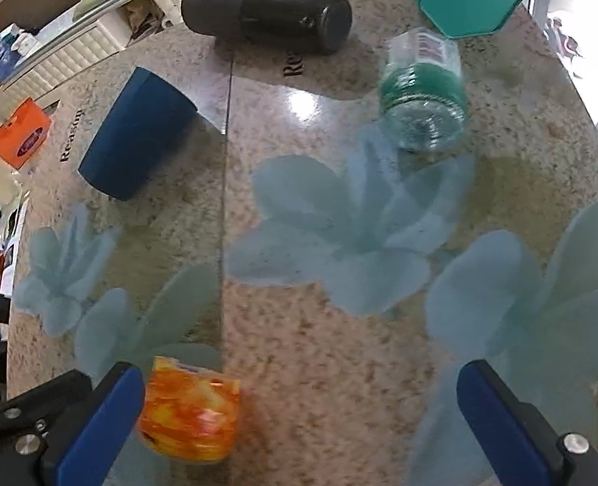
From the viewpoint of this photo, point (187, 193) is 12.7 inches away.
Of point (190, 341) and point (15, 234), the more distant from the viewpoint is point (15, 234).
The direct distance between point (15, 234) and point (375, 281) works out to 40.4 inches.
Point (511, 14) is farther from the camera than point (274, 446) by 2.2 inches.
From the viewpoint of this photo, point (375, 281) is 9.8 inches away.
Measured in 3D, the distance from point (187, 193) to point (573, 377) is 13.4 inches.
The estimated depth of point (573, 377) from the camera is 7.3 inches.
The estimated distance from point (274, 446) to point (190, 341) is 4.1 inches.
